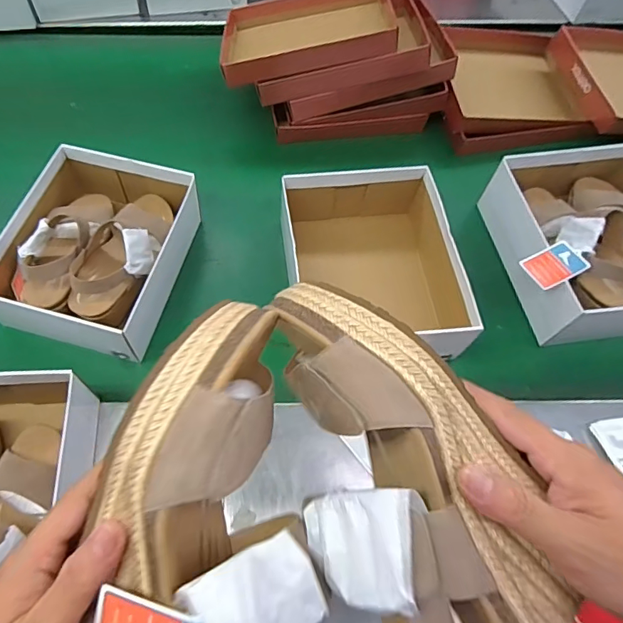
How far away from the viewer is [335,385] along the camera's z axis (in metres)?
0.248

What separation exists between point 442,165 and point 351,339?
2.275 feet

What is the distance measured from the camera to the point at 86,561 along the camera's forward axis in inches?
8.47

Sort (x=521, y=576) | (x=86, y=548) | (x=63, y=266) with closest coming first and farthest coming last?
(x=86, y=548)
(x=521, y=576)
(x=63, y=266)

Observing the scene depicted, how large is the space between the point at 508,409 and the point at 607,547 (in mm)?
71

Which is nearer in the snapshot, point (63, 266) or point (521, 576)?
point (521, 576)

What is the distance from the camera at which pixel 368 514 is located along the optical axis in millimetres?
243

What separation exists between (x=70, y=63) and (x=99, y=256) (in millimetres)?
593

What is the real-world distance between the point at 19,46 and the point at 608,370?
4.122ft

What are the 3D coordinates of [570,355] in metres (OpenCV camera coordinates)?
(0.355, 0.060, 0.702)

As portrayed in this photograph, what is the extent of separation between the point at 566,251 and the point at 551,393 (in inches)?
7.58

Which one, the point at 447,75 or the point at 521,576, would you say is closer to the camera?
the point at 521,576

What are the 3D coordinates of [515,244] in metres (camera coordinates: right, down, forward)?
(0.292, -0.098, 0.722)

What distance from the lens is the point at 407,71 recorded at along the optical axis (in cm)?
76.1

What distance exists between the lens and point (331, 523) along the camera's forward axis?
25.3cm

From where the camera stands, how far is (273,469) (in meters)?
0.571

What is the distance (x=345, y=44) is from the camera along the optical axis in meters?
0.725

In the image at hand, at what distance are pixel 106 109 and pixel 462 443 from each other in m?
0.928

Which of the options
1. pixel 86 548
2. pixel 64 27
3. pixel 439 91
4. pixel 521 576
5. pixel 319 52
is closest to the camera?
pixel 86 548

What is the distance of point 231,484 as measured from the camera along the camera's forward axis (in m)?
0.221

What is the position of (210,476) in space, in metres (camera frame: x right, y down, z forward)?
(-0.046, 0.074, 0.210)

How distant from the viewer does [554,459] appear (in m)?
0.255

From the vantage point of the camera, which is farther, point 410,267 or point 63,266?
point 410,267
